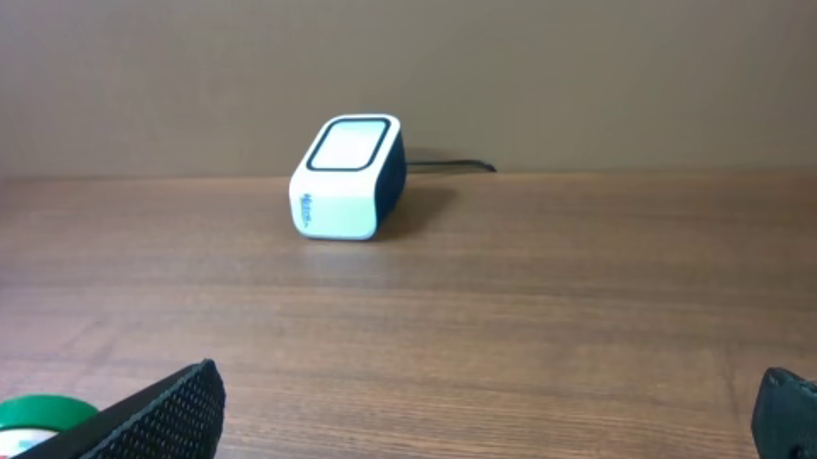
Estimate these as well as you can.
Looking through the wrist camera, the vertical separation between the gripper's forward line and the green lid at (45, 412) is 5.6 inches down.
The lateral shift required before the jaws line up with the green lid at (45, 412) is 8.7 inches to the left.
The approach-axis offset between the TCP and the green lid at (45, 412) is 5.1 inches.
